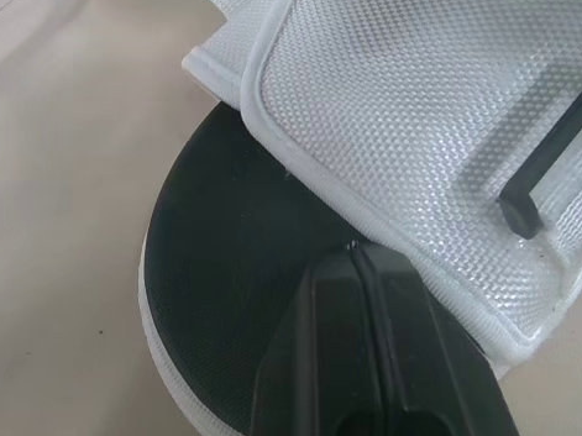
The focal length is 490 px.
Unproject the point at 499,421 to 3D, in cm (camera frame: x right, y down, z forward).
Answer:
(2.4, 2.4, 5.4)

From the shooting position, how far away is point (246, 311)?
9.6cm

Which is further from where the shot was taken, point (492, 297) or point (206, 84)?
point (206, 84)

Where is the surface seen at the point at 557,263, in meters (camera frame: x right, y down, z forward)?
(0.050, 0.009, 0.089)

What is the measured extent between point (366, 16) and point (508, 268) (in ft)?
0.194

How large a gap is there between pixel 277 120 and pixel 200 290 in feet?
0.125

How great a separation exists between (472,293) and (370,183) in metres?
0.027

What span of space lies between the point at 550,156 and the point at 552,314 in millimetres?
30

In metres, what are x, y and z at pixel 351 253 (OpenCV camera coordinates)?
(0.011, 0.006, 0.086)

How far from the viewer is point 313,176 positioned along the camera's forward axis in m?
0.096

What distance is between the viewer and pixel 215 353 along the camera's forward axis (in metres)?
0.092

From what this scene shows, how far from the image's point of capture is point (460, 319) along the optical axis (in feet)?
0.274

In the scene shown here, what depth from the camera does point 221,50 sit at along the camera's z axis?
4.84 inches

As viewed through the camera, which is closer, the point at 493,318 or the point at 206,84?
the point at 493,318

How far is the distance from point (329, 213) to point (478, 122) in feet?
0.109

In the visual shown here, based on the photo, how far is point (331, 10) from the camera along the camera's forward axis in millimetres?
105

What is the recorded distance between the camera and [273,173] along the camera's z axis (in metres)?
0.107

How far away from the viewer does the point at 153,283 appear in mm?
100

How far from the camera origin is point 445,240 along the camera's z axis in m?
0.087
